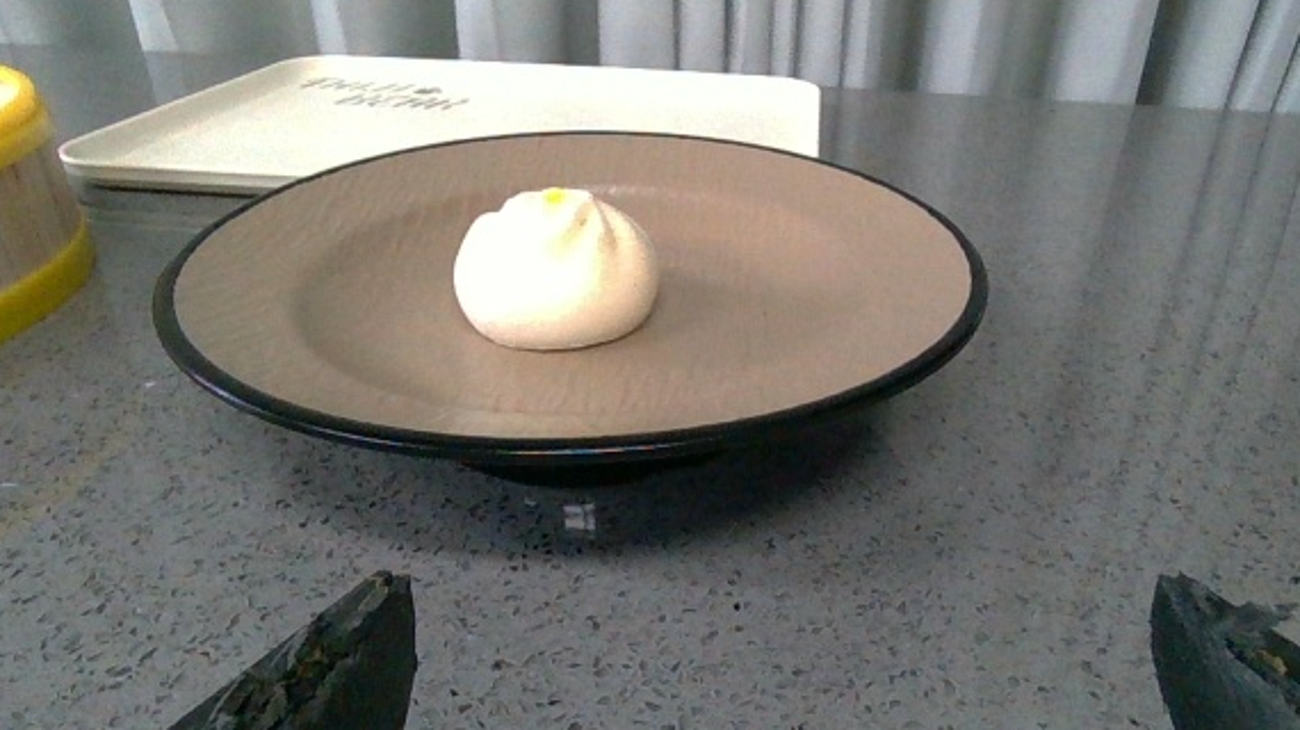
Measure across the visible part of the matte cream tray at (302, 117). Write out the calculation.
Actual span ≈ 43.1 cm
Edges: (79, 137), (817, 89)
Apparent span = √((817 - 79)² + (137 - 89)²) = 740 px
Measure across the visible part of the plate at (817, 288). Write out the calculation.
Actual span ≈ 20.4 cm
Edges: (156, 299), (984, 299)
Apparent span = 984 - 156 = 828 px
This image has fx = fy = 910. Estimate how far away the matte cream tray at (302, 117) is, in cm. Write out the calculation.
Depth = focal length × actual span / apparent span = 910 × 43.1 / 740 = 53.0 cm
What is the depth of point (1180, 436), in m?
0.27
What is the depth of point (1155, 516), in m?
0.24
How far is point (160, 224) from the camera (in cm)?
40.9
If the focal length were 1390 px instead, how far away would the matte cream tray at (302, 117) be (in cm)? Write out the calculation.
Depth = focal length × actual span / apparent span = 1390 × 43.1 / 740 = 81.0 cm
